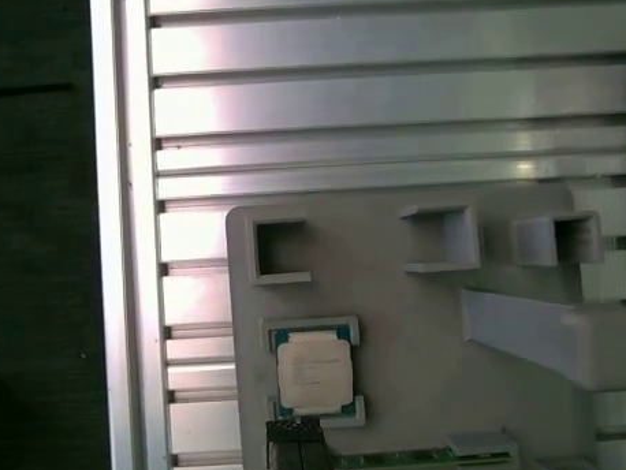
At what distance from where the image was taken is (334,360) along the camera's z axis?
1.053 feet

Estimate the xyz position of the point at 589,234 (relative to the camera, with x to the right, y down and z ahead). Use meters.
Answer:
(0.153, 0.000, 0.315)

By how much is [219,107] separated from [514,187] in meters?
0.19

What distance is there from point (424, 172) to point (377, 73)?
7.1 cm

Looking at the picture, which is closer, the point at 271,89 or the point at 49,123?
the point at 271,89

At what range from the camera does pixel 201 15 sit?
0.34 metres

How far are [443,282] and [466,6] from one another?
0.18 metres

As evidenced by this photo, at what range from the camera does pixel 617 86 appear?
36.4 centimetres

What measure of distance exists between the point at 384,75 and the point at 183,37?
13.2cm

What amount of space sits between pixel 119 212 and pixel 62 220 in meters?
0.91

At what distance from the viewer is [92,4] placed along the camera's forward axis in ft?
1.11

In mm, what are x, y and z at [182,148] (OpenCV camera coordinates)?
(-83, -56, 341)

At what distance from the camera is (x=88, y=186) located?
1.15m

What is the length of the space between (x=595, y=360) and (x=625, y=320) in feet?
0.06

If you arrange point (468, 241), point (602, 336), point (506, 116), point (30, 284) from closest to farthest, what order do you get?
1. point (602, 336)
2. point (468, 241)
3. point (506, 116)
4. point (30, 284)

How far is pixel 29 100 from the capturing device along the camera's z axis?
1.15 m

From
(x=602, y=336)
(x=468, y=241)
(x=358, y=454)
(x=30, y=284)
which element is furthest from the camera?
(x=30, y=284)

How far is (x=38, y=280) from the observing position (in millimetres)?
1128

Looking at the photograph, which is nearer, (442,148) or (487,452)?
(487,452)

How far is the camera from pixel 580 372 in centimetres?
20.8

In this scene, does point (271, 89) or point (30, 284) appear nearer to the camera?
point (271, 89)

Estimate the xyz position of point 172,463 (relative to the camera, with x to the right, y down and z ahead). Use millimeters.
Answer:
(-88, 144, 334)

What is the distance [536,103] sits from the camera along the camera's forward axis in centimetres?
35.9
